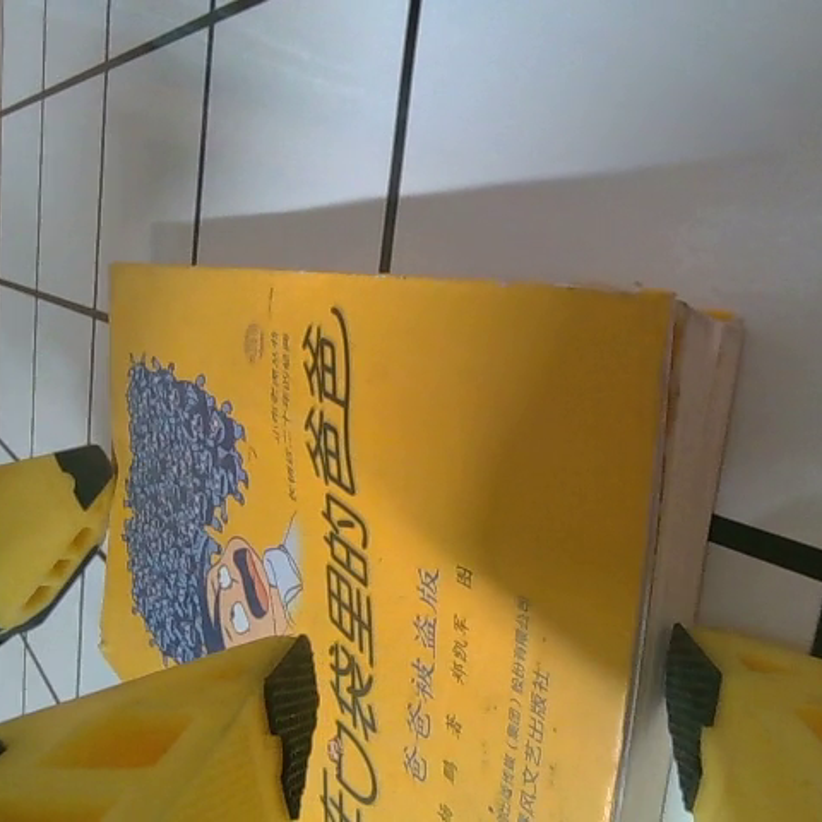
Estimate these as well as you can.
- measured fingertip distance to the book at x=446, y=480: 3 cm.
